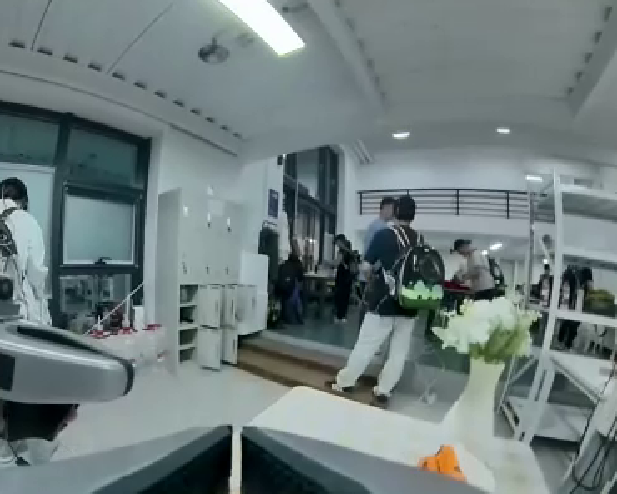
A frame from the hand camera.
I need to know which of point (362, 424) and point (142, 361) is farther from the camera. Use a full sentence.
Of the pair point (362, 424) and point (142, 361), the one farther out is point (142, 361).
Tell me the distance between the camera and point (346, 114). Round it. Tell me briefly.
The distance from the camera to point (346, 114) is 9 feet.
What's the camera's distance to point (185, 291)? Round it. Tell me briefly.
The camera depth at point (185, 291) is 7 feet.
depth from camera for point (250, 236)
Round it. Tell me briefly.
The distance from the camera to point (250, 236) is 11 feet.
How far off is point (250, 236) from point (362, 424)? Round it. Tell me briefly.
The 3D distance between point (362, 424) and point (250, 236) comes to 10 feet.
